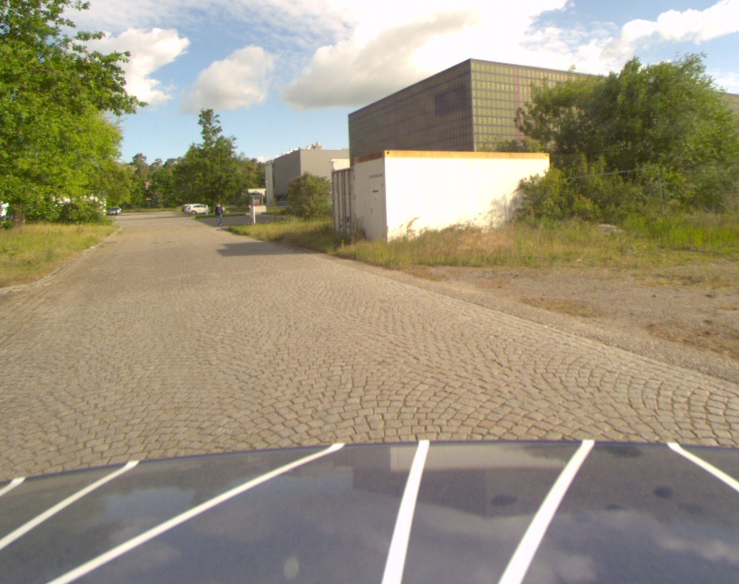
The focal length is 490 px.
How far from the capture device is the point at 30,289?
1126cm

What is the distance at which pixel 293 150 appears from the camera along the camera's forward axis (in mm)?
77889

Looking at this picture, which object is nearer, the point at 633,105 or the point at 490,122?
the point at 633,105

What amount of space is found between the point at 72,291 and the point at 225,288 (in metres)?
3.63

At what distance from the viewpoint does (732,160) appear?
622 inches

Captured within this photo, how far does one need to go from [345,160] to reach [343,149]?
1.68 meters

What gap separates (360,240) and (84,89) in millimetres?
8312

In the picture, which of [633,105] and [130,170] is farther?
[130,170]

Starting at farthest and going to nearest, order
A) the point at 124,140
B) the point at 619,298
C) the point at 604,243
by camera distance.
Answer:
the point at 124,140, the point at 604,243, the point at 619,298

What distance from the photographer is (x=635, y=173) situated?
16.6m

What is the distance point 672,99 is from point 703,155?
249 cm

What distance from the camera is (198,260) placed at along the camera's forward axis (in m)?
15.1

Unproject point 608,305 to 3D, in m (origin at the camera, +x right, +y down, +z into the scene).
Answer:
(3.37, 0.20, 6.63)

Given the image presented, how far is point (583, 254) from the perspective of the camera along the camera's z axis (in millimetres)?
10612

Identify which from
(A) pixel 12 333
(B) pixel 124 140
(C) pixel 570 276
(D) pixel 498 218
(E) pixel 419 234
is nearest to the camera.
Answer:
(A) pixel 12 333

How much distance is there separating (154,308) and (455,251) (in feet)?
20.6

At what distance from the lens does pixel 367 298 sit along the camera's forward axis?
26.9 ft

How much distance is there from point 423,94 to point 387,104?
6.60m

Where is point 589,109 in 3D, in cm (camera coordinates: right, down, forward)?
(914, -739, 1818)

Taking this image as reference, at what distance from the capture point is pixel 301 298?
8.60 metres

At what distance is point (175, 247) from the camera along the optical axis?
20.2 m

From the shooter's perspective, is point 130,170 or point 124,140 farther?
point 130,170

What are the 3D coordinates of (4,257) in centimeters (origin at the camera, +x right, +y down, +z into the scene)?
(-1049, -115, 1560)
